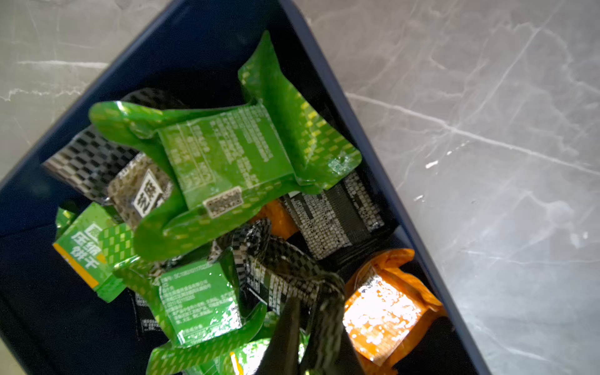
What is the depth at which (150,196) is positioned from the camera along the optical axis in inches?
2.90

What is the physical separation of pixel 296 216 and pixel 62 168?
0.302ft

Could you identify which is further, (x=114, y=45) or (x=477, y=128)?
(x=114, y=45)

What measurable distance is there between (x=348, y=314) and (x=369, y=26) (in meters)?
0.14

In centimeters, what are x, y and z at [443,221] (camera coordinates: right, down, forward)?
(7.6, 1.7, 11.5)

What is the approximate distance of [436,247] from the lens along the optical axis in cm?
11.7

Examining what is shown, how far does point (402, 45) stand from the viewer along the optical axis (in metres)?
0.10

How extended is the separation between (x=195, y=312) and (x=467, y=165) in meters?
0.15

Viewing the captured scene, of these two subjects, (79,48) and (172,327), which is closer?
(172,327)

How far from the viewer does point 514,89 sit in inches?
3.89

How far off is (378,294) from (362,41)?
0.388 ft

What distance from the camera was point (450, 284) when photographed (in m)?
0.12

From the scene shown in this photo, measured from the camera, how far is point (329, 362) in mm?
63

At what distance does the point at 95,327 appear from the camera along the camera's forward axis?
0.12 metres

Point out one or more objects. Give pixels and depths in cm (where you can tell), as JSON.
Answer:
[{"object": "black checkered cookie packet", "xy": [278, 266]}, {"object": "storage box", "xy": [195, 35], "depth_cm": 7.2}]

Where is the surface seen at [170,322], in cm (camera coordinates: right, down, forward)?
(-6.3, 6.0, 10.0)

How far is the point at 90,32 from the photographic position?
5.12 inches
